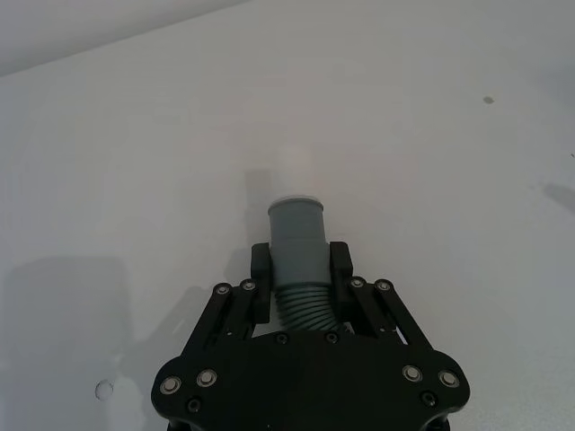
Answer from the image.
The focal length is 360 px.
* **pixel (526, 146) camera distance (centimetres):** 20
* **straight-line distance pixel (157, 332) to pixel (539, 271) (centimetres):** 18
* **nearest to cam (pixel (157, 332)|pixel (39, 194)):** pixel (157, 332)
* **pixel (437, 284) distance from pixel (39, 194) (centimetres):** 23
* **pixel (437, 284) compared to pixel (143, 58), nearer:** pixel (437, 284)
